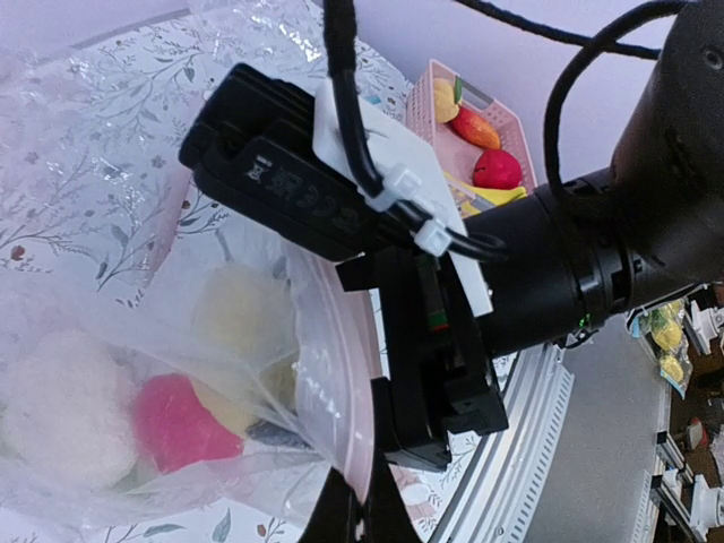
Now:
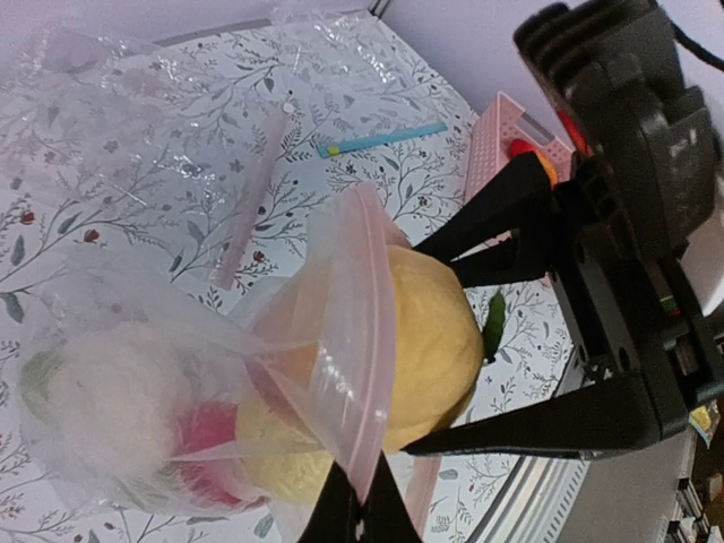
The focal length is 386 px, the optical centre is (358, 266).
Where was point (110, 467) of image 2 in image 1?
[59, 487]
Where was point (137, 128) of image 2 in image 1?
[56, 135]
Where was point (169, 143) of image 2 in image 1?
[88, 146]
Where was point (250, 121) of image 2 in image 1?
[170, 114]
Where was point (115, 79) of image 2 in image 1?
[33, 88]
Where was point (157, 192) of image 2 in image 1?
[79, 199]
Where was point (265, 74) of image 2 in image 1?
[185, 64]
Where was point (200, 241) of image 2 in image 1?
[125, 244]
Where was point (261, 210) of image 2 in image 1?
[186, 205]
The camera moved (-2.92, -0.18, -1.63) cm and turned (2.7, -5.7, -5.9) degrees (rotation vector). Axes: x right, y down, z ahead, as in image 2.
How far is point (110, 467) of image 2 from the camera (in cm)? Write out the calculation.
In image 1: (59, 487)
Lens distortion: too large to triangulate
Depth by eye ≈ 22.2 cm
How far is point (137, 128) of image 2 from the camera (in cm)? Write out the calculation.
In image 1: (56, 135)
Lens distortion: too large to triangulate
Depth by eye ≈ 35.9 cm
